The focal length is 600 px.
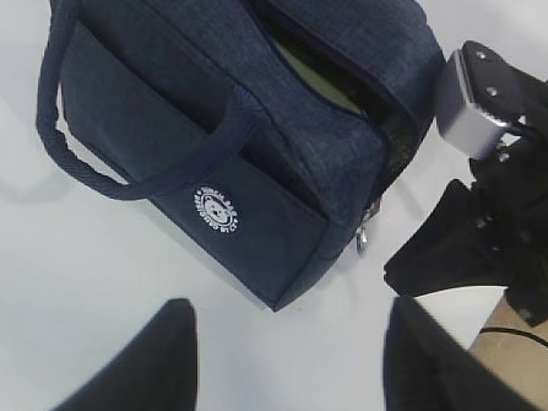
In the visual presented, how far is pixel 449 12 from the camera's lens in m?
0.56

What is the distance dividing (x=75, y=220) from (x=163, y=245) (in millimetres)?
65

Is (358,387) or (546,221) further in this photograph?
(358,387)

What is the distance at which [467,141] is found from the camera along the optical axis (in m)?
0.27

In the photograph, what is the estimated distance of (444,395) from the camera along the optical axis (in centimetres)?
8.6

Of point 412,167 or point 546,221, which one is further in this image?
point 412,167

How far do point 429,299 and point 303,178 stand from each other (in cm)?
22.7

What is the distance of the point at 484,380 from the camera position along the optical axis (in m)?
0.09

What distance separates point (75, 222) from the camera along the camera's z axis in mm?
434

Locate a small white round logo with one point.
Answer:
(216, 209)

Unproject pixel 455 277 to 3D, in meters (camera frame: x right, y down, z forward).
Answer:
(0.089, 0.035, 0.298)

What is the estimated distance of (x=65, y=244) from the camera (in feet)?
1.40

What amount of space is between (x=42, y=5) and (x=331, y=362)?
0.37 m

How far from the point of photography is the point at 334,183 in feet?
0.85

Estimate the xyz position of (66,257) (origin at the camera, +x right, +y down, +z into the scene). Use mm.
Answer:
(-144, 35, 423)

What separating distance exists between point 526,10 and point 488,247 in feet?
1.24

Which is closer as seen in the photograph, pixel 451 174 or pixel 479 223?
pixel 479 223

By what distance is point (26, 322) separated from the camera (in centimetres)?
40.4
